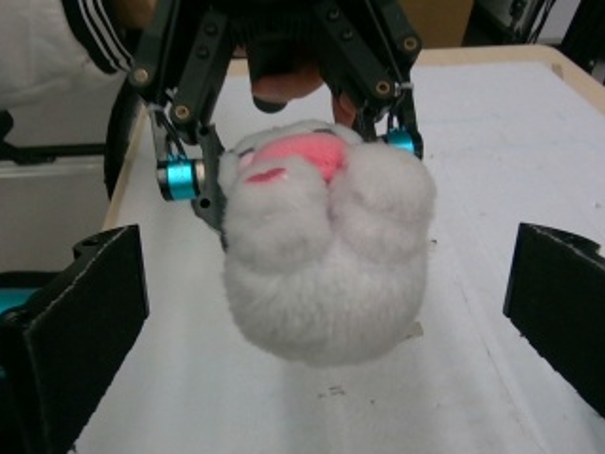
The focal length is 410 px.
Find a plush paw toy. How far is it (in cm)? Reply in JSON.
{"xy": [329, 193], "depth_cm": 8.9}
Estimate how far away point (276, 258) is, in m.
0.084
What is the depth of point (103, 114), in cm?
180.2
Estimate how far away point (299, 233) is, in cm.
8.2
